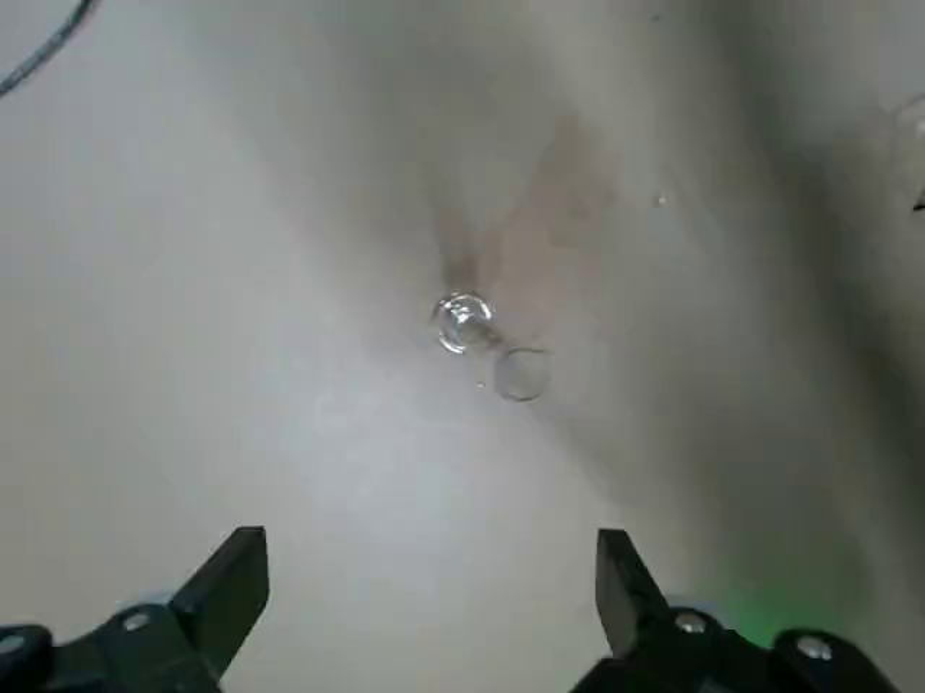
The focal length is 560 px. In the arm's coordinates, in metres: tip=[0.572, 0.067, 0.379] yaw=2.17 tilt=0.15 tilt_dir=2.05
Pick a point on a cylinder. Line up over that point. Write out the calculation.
Cylinder: at (463, 322)
Where the gripper would land: (403, 350)
Error right in the picture ~ 0.057 m
Error up in the picture ~ 0.025 m
Picture right, in the arm's axes = (cos(yaw), sin(yaw)) = (cos(2.17), sin(2.17)) = (-0.564, 0.826)
Picture up, in the arm's axes = (-sin(yaw), cos(yaw)) = (-0.826, -0.564)
Move = error right * picture right + error up * picture up = 0.057 * (-0.564, 0.826) + 0.025 * (-0.826, -0.564) = (-0.053, 0.033) m
New position = tip + move = (0.572, 0.067) + (-0.053, 0.033) = (0.519, 0.100) m
Length of the move = sqrt((-0.053)**2 + 0.033**2) = 0.062 m
Lined up before moving (within 0.02 m)? 0.062 >= 0.02, so no
